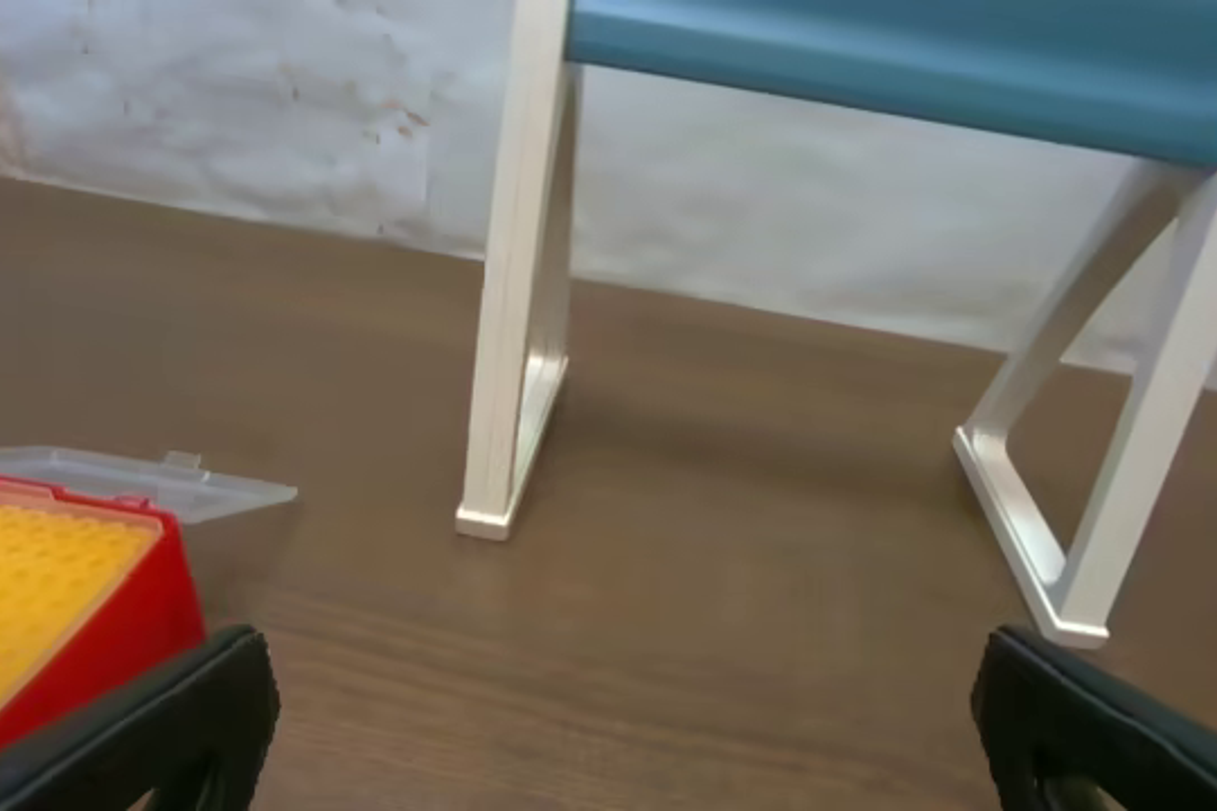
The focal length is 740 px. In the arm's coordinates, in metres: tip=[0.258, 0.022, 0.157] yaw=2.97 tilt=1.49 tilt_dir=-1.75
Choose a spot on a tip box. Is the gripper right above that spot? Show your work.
Tip box: at (32, 607)
Where the gripper would land: below the picture
Error right in the picture ~ -0.169 m
Error up in the picture ~ 0.085 m
Picture right, in the arm's axes = (cos(yaw), sin(yaw)) = (cos(2.97), sin(2.97)) = (-0.985, 0.171)
Picture up, in the arm's axes = (-sin(yaw), cos(yaw)) = (-0.171, -0.985)
Move = error right * picture right + error up * picture up = -0.169 * (-0.985, 0.171) + 0.085 * (-0.171, -0.985) = (0.152, -0.113) m
Goal = tip + move = (0.258, 0.022) + (0.152, -0.113) = (0.410, -0.091) m
Distance to move = sqrt(0.152**2 + (-0.113)**2) = 0.189 m
Lined up (within 0.02 m)? 0.189 >= 0.02, so no
